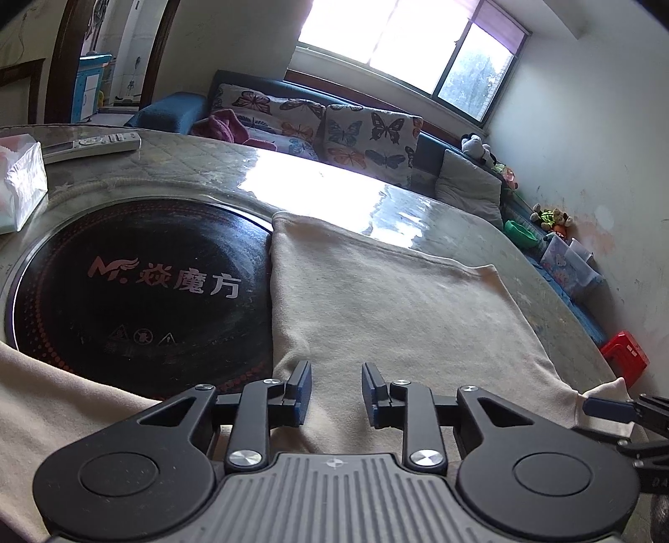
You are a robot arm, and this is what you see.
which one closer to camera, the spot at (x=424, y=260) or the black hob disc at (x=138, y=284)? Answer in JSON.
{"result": "black hob disc at (x=138, y=284)"}
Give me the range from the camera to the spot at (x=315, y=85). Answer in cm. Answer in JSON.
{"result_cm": 179}
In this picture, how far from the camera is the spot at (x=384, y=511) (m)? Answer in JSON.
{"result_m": 0.04}
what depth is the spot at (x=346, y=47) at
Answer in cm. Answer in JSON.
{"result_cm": 196}
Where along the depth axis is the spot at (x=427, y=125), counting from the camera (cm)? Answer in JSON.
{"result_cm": 221}
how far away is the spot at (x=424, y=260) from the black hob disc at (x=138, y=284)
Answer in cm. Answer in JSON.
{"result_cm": 27}
